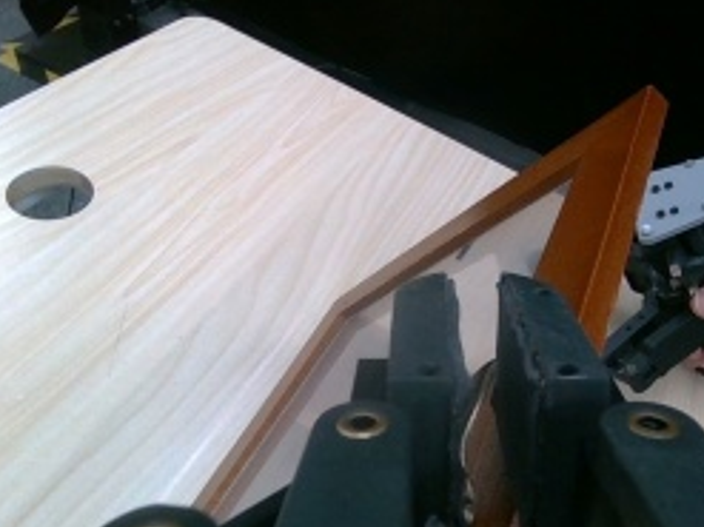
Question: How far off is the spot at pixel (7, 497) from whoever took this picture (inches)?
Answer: approx. 12 inches

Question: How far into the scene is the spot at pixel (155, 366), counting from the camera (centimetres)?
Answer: approx. 35 centimetres

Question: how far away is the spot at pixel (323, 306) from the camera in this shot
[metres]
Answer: approx. 0.40 metres

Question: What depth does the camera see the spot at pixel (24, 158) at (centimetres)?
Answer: approx. 44 centimetres

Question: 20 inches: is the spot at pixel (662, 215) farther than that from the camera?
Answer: no

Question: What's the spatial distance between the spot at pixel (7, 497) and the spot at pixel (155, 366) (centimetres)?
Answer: approx. 9 centimetres

